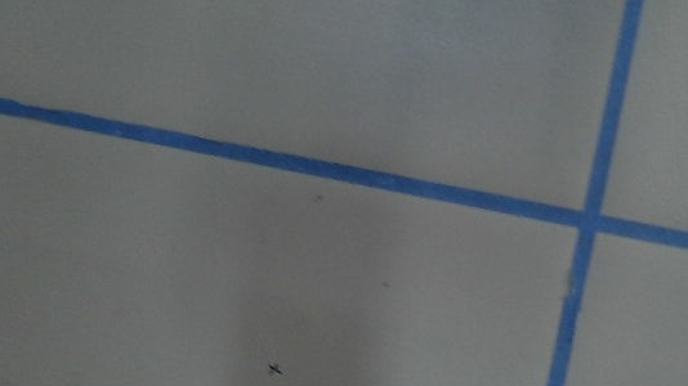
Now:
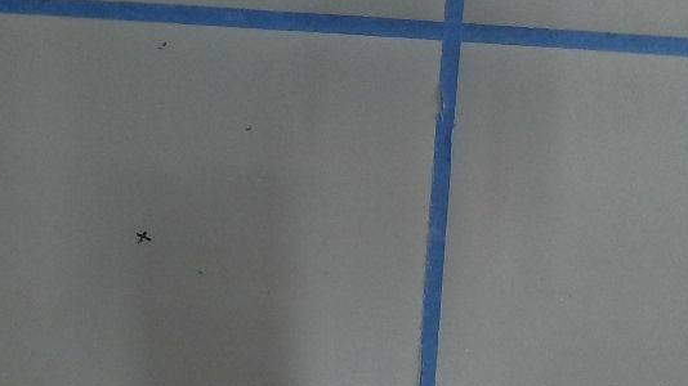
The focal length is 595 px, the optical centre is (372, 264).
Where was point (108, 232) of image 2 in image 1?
[239, 360]
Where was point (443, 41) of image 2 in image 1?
[580, 229]
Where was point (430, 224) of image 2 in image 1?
out of view
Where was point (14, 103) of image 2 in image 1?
[175, 231]
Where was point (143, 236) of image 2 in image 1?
[275, 368]
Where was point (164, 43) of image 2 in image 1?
[319, 196]
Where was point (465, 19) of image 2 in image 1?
[604, 212]
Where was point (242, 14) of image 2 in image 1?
[395, 180]
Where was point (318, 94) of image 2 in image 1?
[454, 262]
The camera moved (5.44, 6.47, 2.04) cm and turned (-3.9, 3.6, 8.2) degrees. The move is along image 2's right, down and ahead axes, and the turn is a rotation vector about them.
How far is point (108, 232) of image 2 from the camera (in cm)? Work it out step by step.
In image 1: (239, 360)
Lens distortion: small
With the camera's turn undone = (239, 360) rotated by (3.9, -3.6, -8.2) degrees = (213, 341)
Disparity in y = 341 - 232 = 109 px
Pixels from centre = 341 - 264 = 77 px
Depth = (focal length * move down - pixels from centre * move ahead) / disparity = (595 * 6.47 - 77 * 2.04) / 109 = (3849.65 - 157.08) / 109 = 3692.57 / 109 = 33.9 cm
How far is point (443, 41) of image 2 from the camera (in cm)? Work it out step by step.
In image 1: (580, 229)
Lens distortion: small
With the camera's turn undone = (580, 229) rotated by (3.9, -3.6, -8.2) degrees = (531, 163)
Disparity in y = 163 - 41 = 122 px
Pixels from centre = 163 - 264 = -101 px
Depth = (focal length * move down - pixels from centre * move ahead) / disparity = (595 * 6.47 - (-101) * 2.04) / 122 = (3849.65 - (-206.04)) / 122 = 4055.69 / 122 = 33.2 cm
